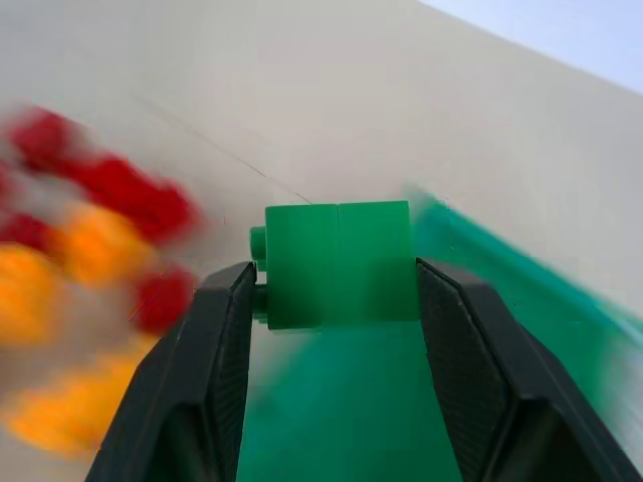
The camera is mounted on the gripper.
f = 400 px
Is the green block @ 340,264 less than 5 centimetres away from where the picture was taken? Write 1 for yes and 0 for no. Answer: 0
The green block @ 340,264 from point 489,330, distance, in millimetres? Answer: 41 millimetres
